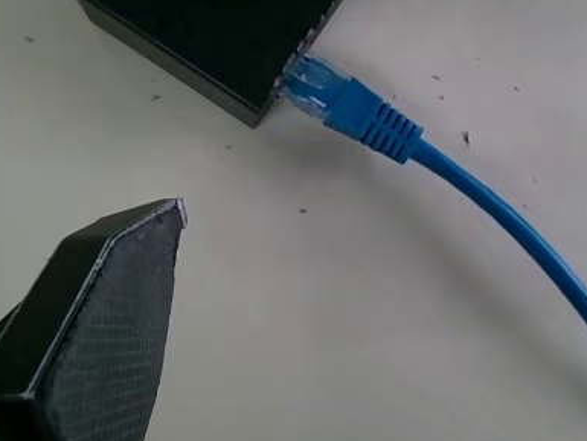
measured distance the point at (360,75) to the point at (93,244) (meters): 0.088
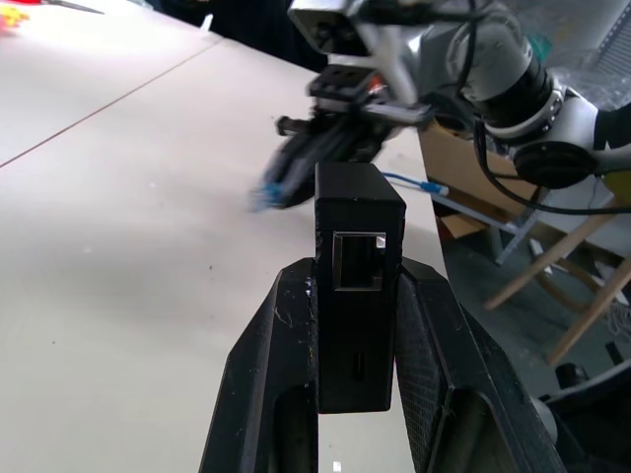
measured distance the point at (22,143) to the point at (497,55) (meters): 0.377
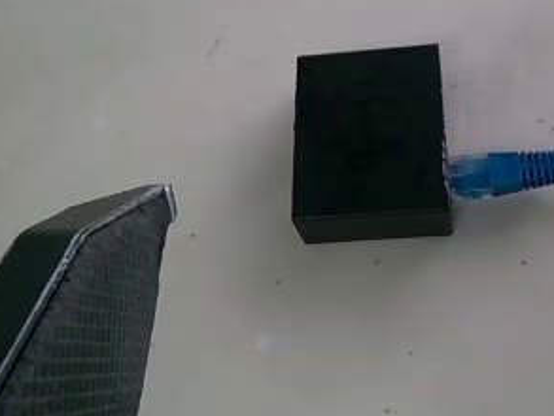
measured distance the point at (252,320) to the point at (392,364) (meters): 0.042
